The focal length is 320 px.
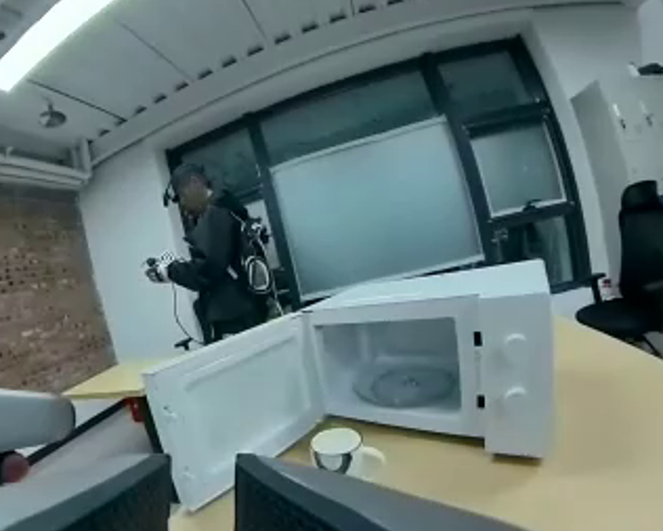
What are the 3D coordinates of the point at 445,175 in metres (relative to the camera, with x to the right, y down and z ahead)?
(0.939, -0.722, 2.694)

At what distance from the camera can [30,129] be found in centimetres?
180.1

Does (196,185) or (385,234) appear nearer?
(196,185)

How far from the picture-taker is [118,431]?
5.982 feet

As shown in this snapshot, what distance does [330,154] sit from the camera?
9.100ft

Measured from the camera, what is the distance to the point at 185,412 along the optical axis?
389 mm

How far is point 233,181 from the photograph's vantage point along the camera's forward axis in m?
2.890

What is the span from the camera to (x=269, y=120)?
2.837 m

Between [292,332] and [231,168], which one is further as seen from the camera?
[231,168]

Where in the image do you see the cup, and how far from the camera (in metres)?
[332, 452], 0.404 metres

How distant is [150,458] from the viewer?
78 mm

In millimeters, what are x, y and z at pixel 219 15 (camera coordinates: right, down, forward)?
(-606, -1729, 1829)

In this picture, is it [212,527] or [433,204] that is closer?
[212,527]

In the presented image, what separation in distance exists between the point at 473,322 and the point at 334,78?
2780 mm

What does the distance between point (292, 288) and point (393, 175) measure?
1.272 metres

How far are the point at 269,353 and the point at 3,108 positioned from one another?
2.741 metres

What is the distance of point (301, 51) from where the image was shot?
2.376m

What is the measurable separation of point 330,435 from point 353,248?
2.381 m
